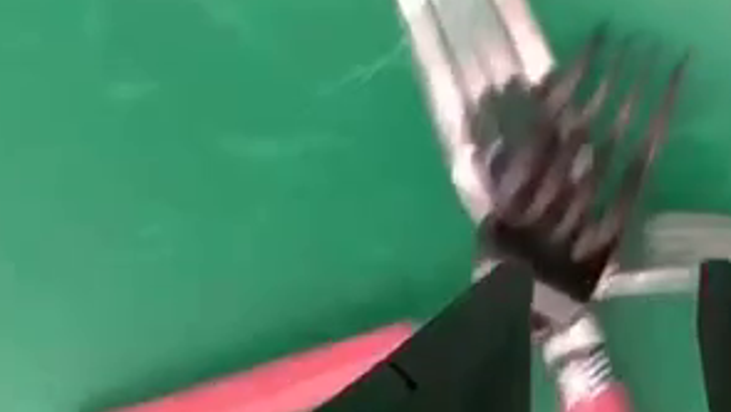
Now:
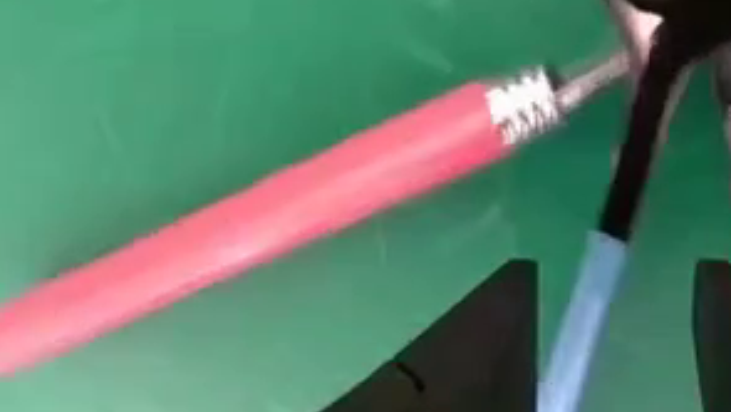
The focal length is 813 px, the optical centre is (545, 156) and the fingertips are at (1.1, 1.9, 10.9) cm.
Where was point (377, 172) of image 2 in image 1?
[343, 372]
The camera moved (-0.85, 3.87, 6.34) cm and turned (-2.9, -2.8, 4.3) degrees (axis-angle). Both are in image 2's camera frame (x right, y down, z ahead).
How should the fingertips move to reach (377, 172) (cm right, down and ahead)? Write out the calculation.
Match in image 1: (343, 372)
Lens distortion: small
Without the rotation = (343, 372) rotated by (2.9, 2.8, -4.3) degrees = (402, 339)
Shift in y = 339 - 172 = 167 px
Pixels from centre = 339 - 156 = 183 px
Depth = (focal length * move down - pixels from centre * move ahead) / shift = (813 * 3.87 - 183 * 6.34) / 167 = (3146.31 - 1160.22) / 167 = 1986.09 / 167 = 11.9 cm
Right of the camera = (x - centre x) * depth / focal length = (377 - 545) * 11.9 / 813 = -2.5 cm
Down from the camera = (y - centre y) * depth / focal length = (172 - 156) * 11.9 / 813 = 0.2 cm
Offset = (right, down, depth) - fingertips = (-2.5, 0.2, 11.9) - (1.1, 1.9, 10.9) = (-3.6, -1.7, 1.0) cm
Between the fingers? maybe
